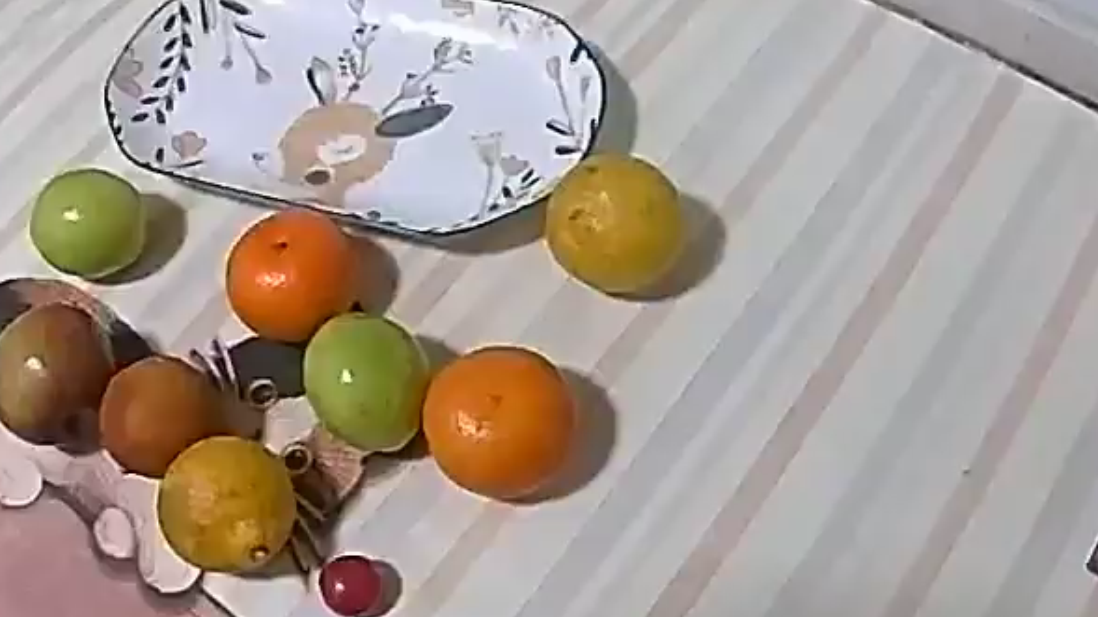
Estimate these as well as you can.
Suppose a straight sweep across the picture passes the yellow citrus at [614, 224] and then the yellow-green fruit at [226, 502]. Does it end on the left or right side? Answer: left
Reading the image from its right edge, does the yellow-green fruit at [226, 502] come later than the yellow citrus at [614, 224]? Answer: yes
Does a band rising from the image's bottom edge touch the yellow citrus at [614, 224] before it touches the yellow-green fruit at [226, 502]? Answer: no
